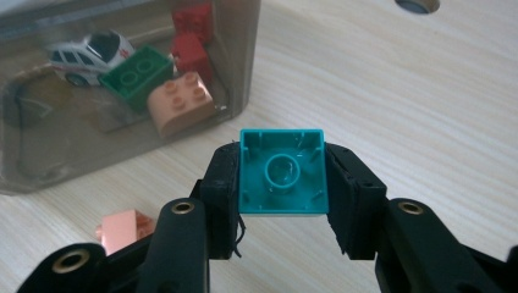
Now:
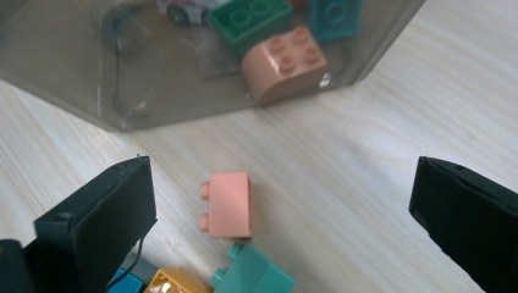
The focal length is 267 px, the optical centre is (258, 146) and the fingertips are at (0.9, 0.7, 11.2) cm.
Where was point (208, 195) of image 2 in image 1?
[101, 236]
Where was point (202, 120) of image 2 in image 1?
[106, 169]
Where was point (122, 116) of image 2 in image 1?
[29, 178]
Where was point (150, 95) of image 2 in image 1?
[56, 155]
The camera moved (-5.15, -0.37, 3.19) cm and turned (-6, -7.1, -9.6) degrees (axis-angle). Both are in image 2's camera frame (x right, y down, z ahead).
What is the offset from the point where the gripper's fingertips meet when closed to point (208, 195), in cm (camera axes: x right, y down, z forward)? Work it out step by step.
Same point in image 1: (101, 236)
Lens distortion: small
Without the rotation = (101, 236) rotated by (6, 7.1, 9.6) degrees = (136, 179)
Shift in x = 136 − 208 = -72 px
Pixels from centre = 136 − 258 = -122 px
Depth = (focal length × move right − pixels from centre × move ahead) ÷ shift = (267 × (-5.15) − (-122) × 3.19) ÷ (-72) = (-1375.05 − (-389.18)) ÷ (-72) = -985.87 ÷ (-72) = 13.7 cm
Right of the camera = (x − centre x) × depth ÷ focal length = (208 − 258) × 13.7 ÷ 267 = -2.6 cm
Down from the camera = (y − centre y) × depth ÷ focal length = (195 − 146) × 13.7 ÷ 267 = 2.5 cm
From the fingertips = (right, down, depth) − fingertips = (-2.6, 2.5, 13.7) − (0.9, 0.7, 11.2) = (-3.5, 1.8, 2.5) cm
Would the fingertips close on that exact spot? no
